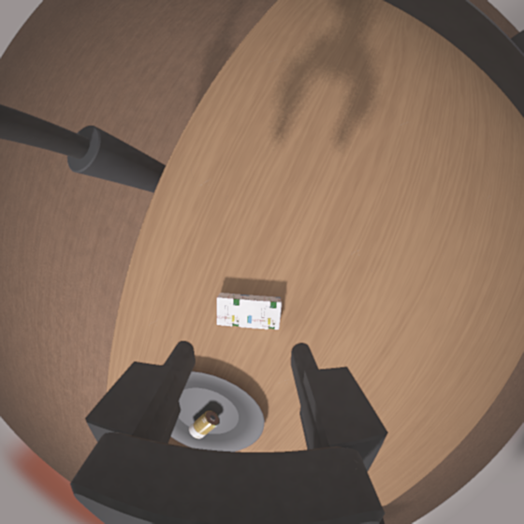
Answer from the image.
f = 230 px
Please report the left/right offset of the plate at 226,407 from the gripper.
A) right by 4.7 cm
B) left by 4.7 cm
Answer: B) left by 4.7 cm
What left/right and up/down correction puts the surface at 382,400 dead ahead of the jaws?
A) right by 25.1 cm and up by 23.0 cm
B) left by 25.1 cm and down by 23.0 cm
C) right by 25.1 cm and down by 23.0 cm
D) left by 25.1 cm and up by 23.0 cm
Answer: C) right by 25.1 cm and down by 23.0 cm
Let me know if the box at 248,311 or the battery is nearer to the fingertips.
A) the battery
B) the box
Answer: B) the box
State the distance between the gripper fingertips and the surface at 396,194.
A) 14.6 cm
B) 31.5 cm
Answer: B) 31.5 cm
